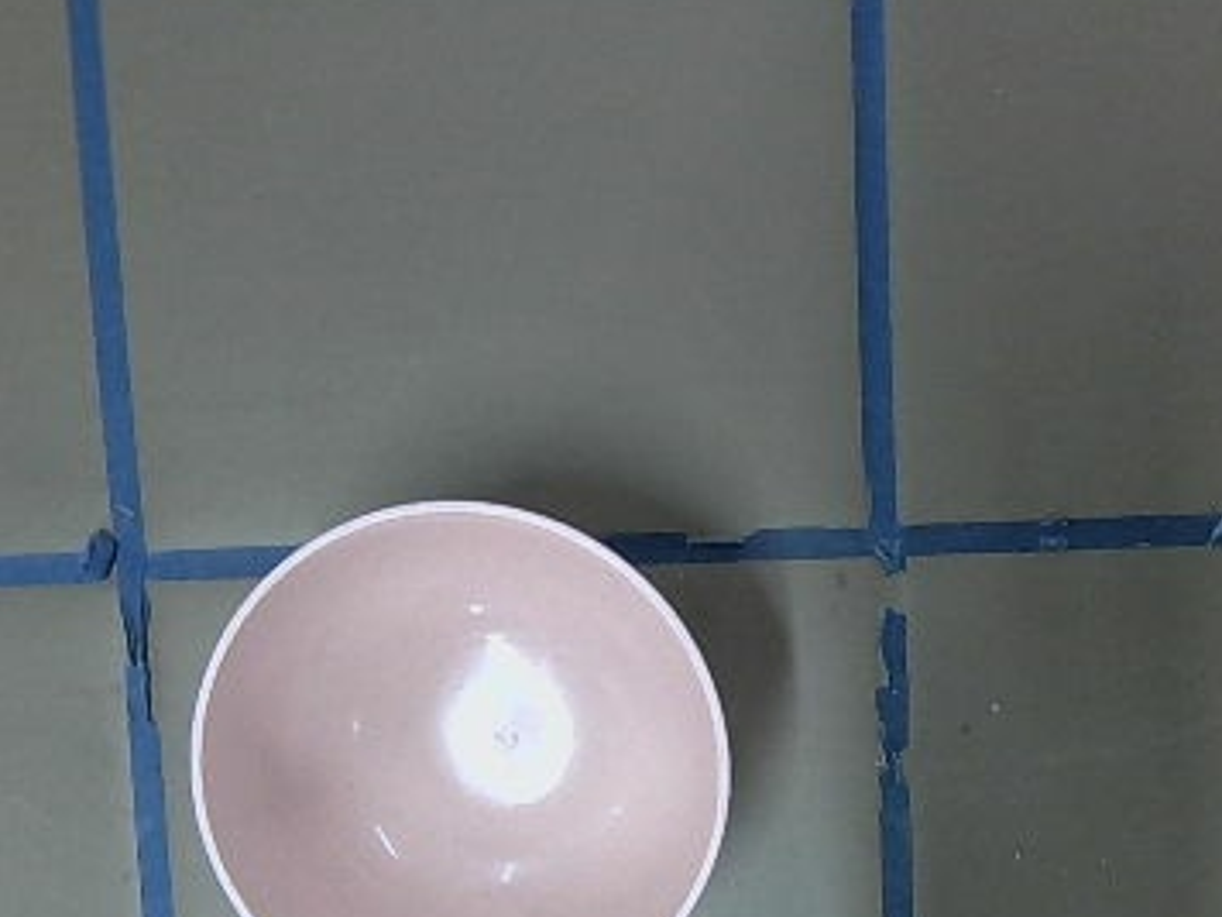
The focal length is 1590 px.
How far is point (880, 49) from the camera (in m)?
0.484
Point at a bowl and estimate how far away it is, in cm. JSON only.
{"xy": [458, 719], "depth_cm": 50.1}
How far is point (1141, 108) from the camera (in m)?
0.485
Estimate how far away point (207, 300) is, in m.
0.494
